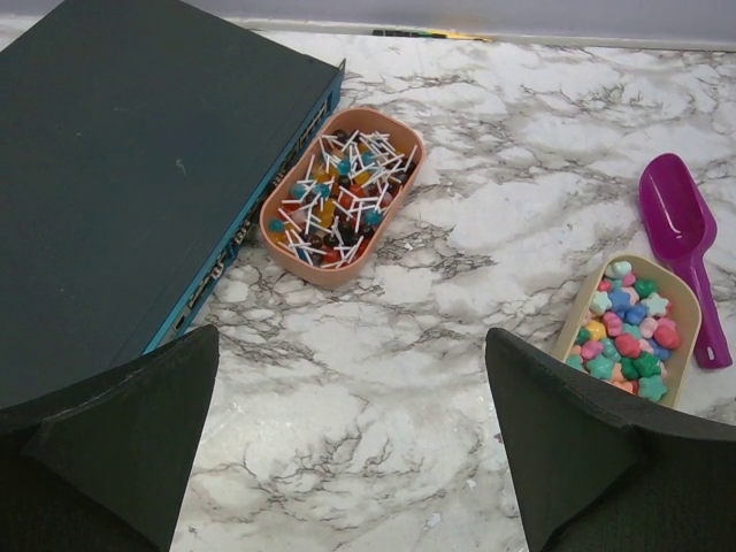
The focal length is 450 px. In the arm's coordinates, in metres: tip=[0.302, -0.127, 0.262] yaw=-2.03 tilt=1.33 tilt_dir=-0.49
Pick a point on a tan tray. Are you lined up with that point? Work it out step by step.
Tan tray: pixel (366, 120)
Spot straight below the gripper: (318, 435)
Gap right in the picture ≈ 0.030 m
Gap up in the picture ≈ 0.308 m
Picture right, in the arm's axes = (cos(yaw), sin(yaw)) = (cos(-2.03), sin(-2.03)) = (-0.443, -0.896)
Picture up, in the arm's axes = (-sin(yaw), cos(yaw)) = (0.896, -0.443)
Move = gap right × picture right + gap up × picture up = 0.030 × (-0.443, -0.896) + 0.308 × (0.896, -0.443) = (0.263, -0.163) m
Goal = tip + move = (0.302, -0.127) + (0.263, -0.163) = (0.565, -0.290) m
Length of the move = √(0.263² + (-0.163)²) = 0.309 m
Lined up (within 0.02 m)? 0.309 ≥ 0.02, so no
